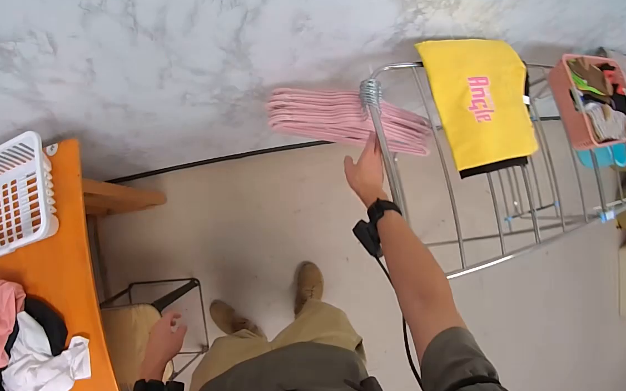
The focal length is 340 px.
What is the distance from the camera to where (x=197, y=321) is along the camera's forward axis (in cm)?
127.1

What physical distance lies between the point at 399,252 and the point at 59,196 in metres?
0.740

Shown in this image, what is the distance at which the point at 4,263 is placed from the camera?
588 mm

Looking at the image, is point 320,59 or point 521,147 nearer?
point 521,147

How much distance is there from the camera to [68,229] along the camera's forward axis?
63.8 cm

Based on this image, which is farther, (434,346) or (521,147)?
(521,147)

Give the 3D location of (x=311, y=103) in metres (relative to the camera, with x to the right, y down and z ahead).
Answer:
(0.000, -0.212, 0.775)

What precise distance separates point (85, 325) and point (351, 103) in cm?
78.9

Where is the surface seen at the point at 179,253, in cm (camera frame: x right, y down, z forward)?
(-55.3, 24.2, 134.1)

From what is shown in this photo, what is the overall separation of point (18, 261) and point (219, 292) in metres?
0.872

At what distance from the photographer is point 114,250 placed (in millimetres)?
1258

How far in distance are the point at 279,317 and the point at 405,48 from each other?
1.141 m

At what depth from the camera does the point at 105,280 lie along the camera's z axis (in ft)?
3.800

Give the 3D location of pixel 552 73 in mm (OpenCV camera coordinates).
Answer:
(656, -325, 710)

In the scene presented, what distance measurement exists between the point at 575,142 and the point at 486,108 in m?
0.330

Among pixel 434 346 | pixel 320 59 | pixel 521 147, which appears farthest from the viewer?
pixel 320 59

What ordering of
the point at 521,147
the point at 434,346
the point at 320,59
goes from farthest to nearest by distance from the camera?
the point at 320,59 → the point at 521,147 → the point at 434,346

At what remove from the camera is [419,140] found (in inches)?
32.51

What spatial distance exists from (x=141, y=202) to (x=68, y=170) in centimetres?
61.5

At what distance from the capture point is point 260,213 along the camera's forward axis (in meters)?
1.396

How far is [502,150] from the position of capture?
0.664 m

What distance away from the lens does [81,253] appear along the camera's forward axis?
24.97 inches
